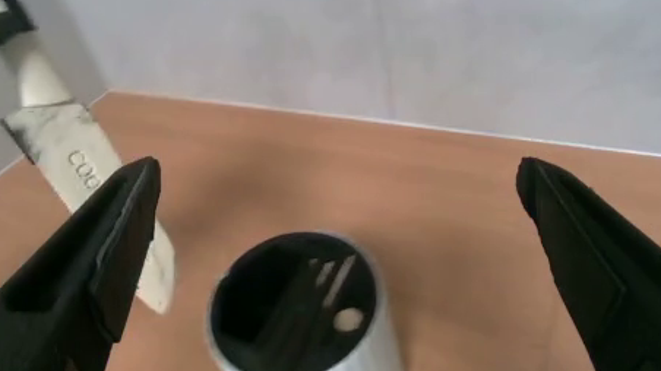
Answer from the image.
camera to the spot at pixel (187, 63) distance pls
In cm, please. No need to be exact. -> About 103 cm.
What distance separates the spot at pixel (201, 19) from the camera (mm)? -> About 919 mm.
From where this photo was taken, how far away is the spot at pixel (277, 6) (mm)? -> About 815 mm.
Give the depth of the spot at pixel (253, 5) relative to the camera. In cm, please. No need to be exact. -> About 83 cm.
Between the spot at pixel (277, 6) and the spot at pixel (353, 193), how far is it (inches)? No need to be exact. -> About 14 in.
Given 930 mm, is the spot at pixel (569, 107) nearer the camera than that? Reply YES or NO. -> YES.
